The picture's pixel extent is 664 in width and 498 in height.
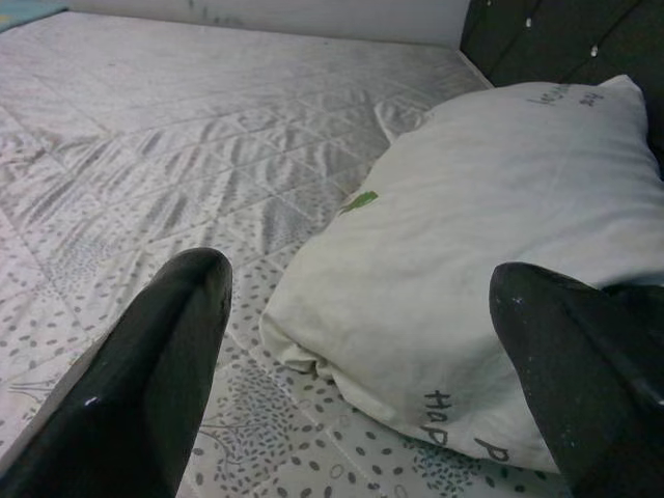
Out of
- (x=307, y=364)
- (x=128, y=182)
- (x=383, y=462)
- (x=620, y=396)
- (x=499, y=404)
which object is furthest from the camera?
(x=128, y=182)

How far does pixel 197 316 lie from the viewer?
0.08m

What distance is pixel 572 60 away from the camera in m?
0.73

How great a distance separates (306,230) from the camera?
20.84 inches

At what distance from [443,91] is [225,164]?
586mm

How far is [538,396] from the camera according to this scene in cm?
8.2

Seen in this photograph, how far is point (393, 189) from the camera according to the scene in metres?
0.39

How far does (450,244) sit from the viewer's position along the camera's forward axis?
0.32 meters

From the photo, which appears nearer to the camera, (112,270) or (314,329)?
(314,329)

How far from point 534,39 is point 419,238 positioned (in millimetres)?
743

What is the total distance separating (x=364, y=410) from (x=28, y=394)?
26.5cm

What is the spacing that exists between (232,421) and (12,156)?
53.8 centimetres

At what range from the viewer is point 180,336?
2.76 inches

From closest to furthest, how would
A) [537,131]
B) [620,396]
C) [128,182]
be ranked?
1. [620,396]
2. [537,131]
3. [128,182]

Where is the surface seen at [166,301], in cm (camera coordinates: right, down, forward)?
(-2.9, 0.9, 7.3)

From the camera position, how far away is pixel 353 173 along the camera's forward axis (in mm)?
655

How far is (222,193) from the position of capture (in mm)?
573

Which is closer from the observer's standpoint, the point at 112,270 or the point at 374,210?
the point at 374,210

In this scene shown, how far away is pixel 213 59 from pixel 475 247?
0.92 meters

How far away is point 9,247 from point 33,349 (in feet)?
0.52

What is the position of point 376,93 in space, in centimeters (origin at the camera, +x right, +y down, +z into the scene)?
(8.7, -34.0, 92.8)

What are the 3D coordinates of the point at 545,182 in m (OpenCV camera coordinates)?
(0.178, -0.057, 0.360)

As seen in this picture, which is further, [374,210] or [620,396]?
[374,210]
